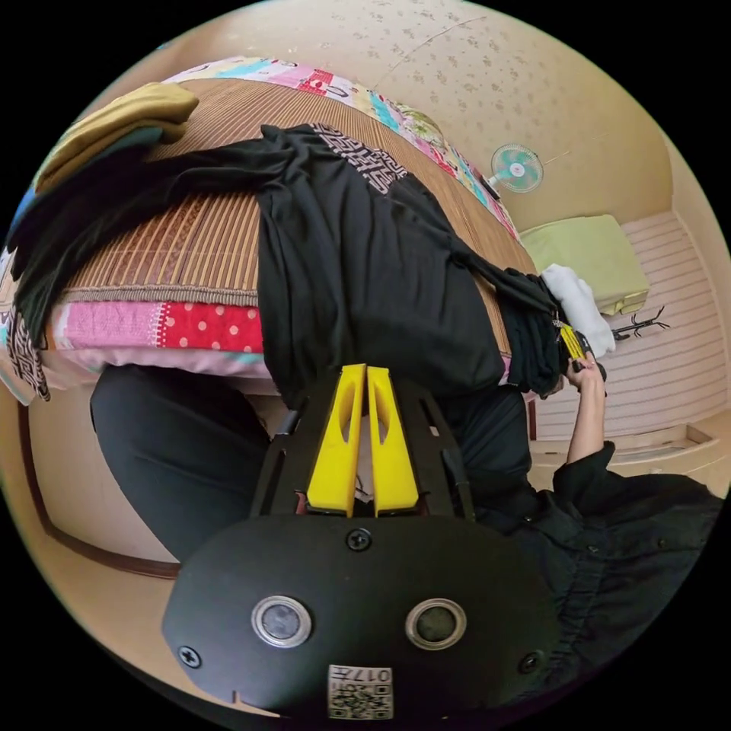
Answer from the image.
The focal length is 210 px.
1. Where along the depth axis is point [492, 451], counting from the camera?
~51 cm
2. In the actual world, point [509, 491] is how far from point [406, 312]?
~44 cm
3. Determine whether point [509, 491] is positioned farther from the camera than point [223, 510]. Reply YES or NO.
YES
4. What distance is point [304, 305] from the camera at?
~23 cm
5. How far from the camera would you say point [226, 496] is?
~17 cm
